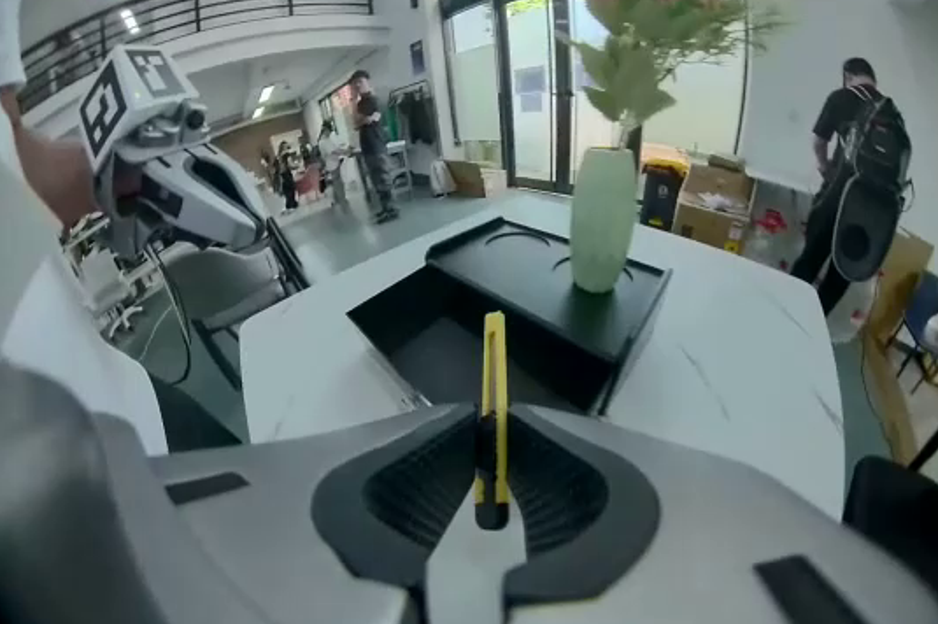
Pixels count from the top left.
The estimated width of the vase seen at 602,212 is 5.3 centimetres.
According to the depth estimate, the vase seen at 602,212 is 20.1 centimetres from the camera.
